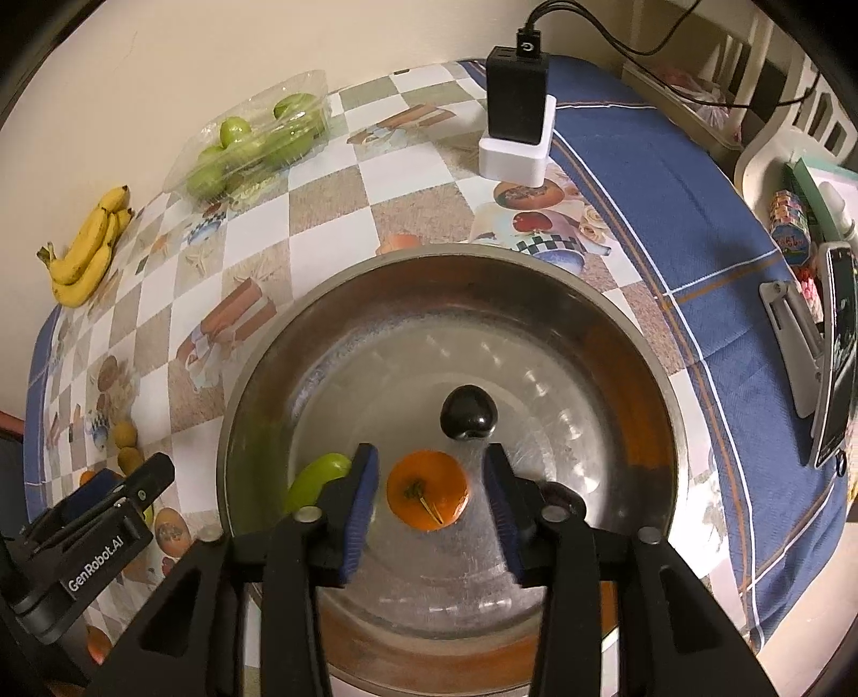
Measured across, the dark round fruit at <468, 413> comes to 0.027m.
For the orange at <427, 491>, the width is 0.037m.
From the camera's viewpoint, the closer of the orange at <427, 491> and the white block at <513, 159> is the orange.
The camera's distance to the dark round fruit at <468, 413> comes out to 0.148m.
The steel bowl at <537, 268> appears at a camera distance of 0.152m.
